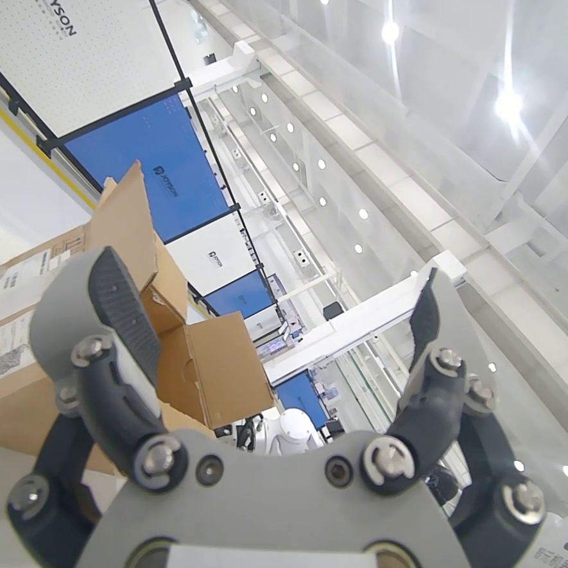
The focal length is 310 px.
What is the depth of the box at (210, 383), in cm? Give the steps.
Physical size: about 20.1 cm
Edges: (189, 325), (226, 424)
Size in the image = sqrt((226 - 189)^2 + (424 - 325)^2) = 106 px
Distance from the camera = focal length * physical size / size in the image = 310 * 20.1 / 106 = 58.8 cm
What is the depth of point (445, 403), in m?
0.07
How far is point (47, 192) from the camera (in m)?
2.02
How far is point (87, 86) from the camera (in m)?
2.03
